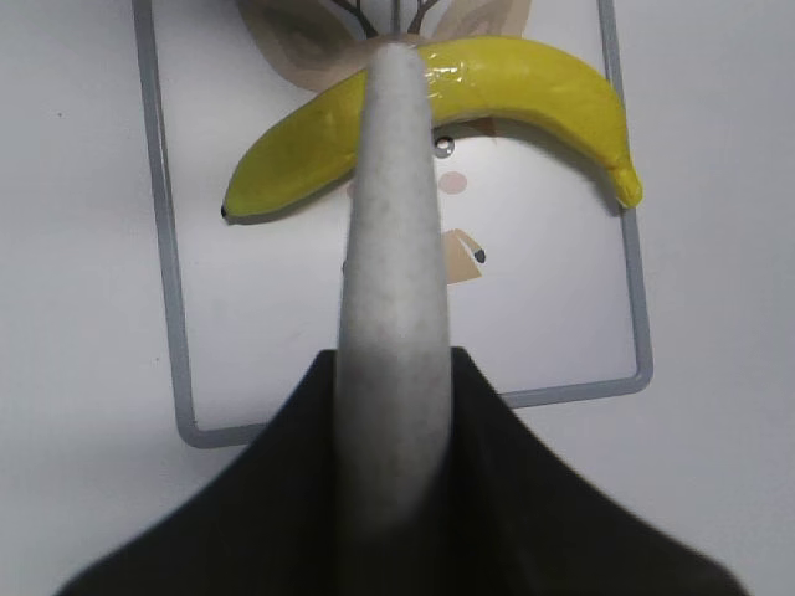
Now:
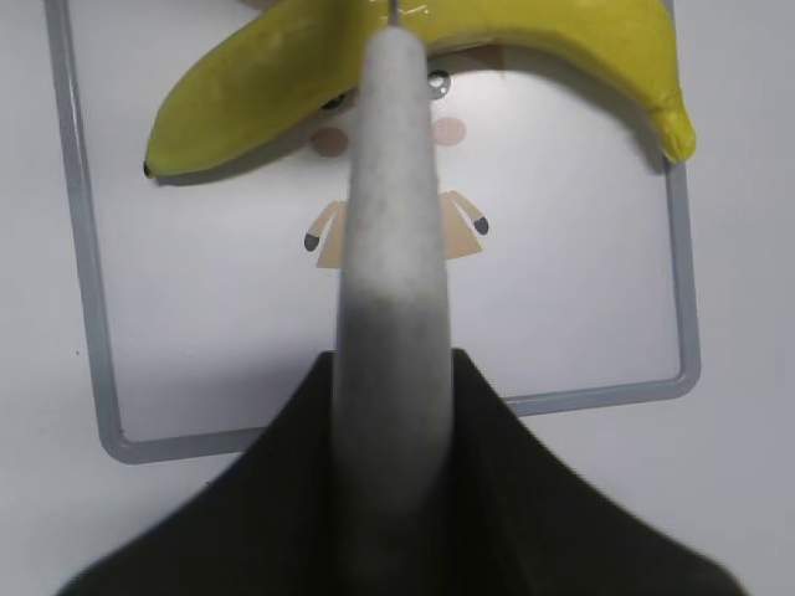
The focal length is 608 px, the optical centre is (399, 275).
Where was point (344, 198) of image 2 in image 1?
hidden
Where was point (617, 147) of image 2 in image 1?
[584, 195]
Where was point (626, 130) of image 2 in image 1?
[589, 183]
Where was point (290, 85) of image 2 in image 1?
[338, 149]
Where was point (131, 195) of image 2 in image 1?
[206, 232]
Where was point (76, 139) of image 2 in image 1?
[164, 188]
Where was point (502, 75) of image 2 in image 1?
[494, 140]
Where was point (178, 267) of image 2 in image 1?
[242, 288]
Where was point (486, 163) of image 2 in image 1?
[483, 207]
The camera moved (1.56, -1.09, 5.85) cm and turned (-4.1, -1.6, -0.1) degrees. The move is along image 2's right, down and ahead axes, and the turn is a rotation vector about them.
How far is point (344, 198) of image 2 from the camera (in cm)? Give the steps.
Match in image 1: hidden, so can't triangulate
Depth ≈ 21.7 cm
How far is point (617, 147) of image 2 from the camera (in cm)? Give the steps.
Match in image 1: (584, 195)
Lens distortion: small
With the camera's turn undone = (584, 195) rotated by (4.1, 1.6, 0.1) degrees = (605, 150)
Parallax in x = 605 − 617 = -12 px
Pixels from centre = 605 − 399 = 206 px
Depth = (focal length × move right − pixels from centre × move ahead) ÷ parallax = (608 × 1.56 − 206 × 5.85) ÷ (-12) = (948.48 − 1205.1) ÷ (-12) = -256.62 ÷ (-12) = 21.4 cm
